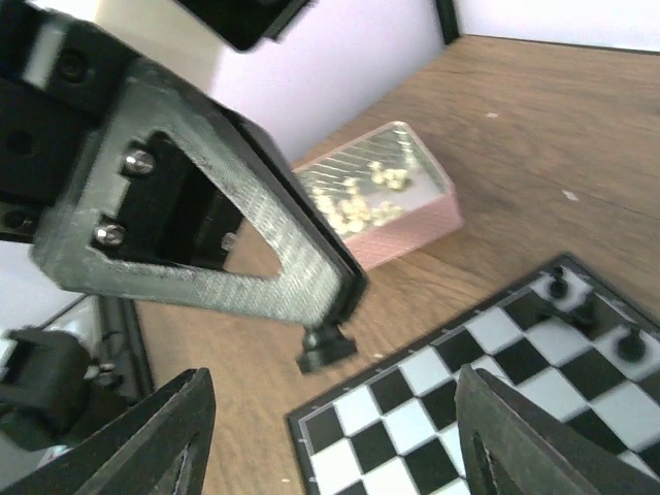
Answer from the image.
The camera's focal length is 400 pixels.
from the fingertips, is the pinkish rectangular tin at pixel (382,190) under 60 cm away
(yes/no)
yes
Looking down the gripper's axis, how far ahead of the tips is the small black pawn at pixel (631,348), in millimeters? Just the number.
145
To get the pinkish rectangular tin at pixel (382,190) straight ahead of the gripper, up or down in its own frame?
down
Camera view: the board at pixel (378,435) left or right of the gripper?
right
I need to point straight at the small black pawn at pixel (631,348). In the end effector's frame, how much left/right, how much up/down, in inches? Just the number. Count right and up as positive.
[7.9, -4.1]
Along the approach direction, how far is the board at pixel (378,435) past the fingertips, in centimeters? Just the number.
14.5
